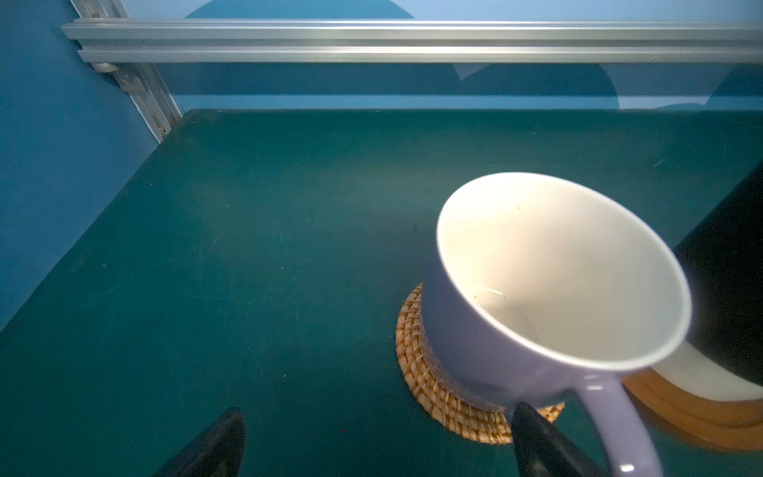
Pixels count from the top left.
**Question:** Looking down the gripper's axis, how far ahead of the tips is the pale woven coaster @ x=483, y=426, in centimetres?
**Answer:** About 2.7 cm.

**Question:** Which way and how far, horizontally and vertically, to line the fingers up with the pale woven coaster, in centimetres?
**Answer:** 5.8 cm right; 4.6 cm down.

